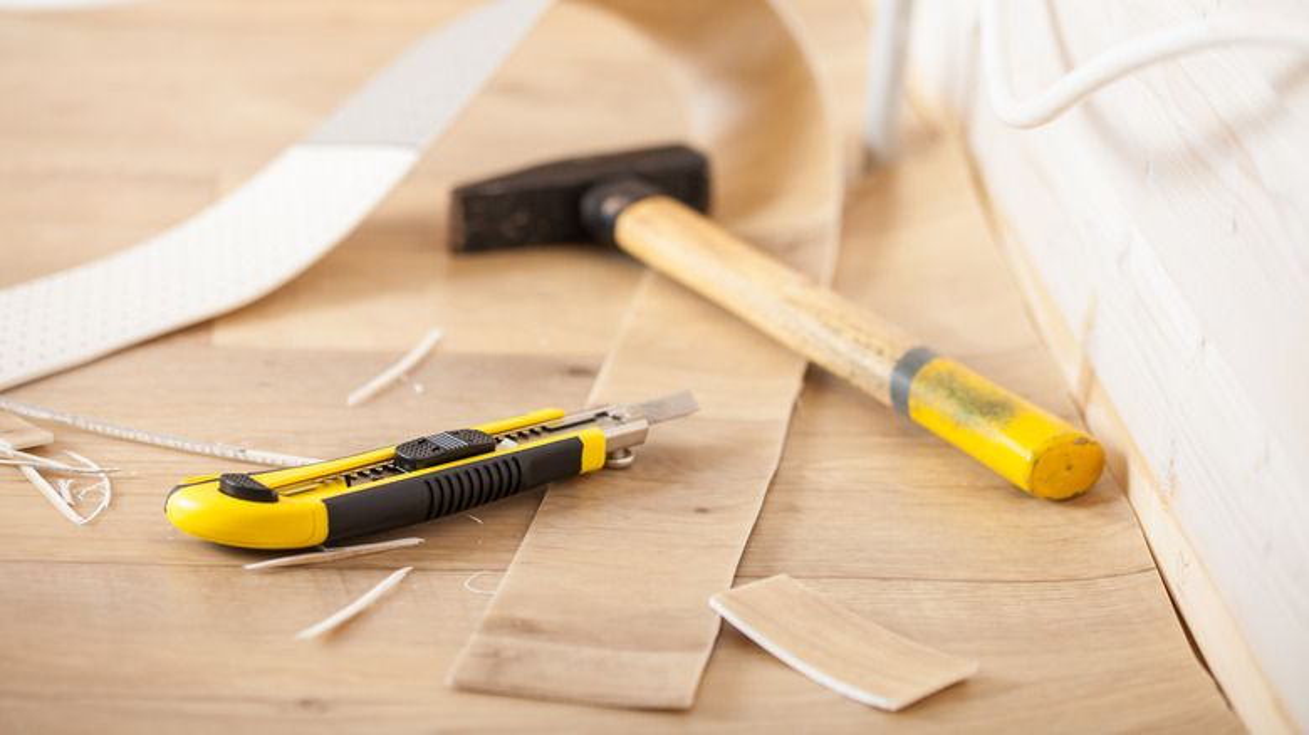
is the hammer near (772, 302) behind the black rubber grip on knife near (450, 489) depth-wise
Yes.

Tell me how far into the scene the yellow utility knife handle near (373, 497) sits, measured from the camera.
About 57.3 centimetres.

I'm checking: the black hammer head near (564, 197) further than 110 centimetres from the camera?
No.

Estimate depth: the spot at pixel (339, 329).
About 72.9 centimetres.

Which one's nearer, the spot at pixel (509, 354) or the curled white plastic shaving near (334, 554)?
The curled white plastic shaving near (334, 554).

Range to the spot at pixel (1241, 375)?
About 54.6 centimetres.

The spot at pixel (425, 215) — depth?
About 84.7 centimetres.

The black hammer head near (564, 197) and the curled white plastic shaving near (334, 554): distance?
About 27.7 centimetres.

